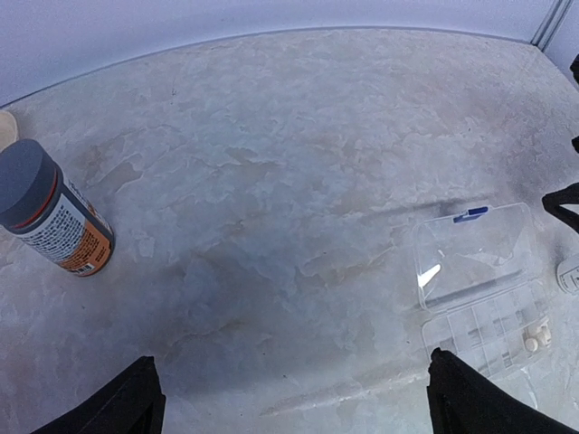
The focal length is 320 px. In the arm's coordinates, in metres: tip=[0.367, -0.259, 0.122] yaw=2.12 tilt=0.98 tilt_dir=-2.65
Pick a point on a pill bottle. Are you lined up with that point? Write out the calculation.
Pill bottle: at (45, 212)
Spot straight below the gripper: (280, 379)
Gap right in the picture ≈ -0.137 m
Gap up in the picture ≈ 0.073 m
Picture right, in the arm's axes = (cos(yaw), sin(yaw)) = (cos(2.12), sin(2.12)) = (-0.522, 0.853)
Picture up, in the arm's axes = (-sin(yaw), cos(yaw)) = (-0.853, -0.522)
Move = gap right × picture right + gap up × picture up = -0.137 × (-0.522, 0.853) + 0.073 × (-0.853, -0.522) = (0.009, -0.155) m
Target = tip + move = (0.367, -0.259) + (0.009, -0.155) = (0.376, -0.414) m
Length of the move = √(0.009² + (-0.155)²) = 0.155 m
Lined up (within 0.02 m)? 0.155 ≥ 0.02, so no
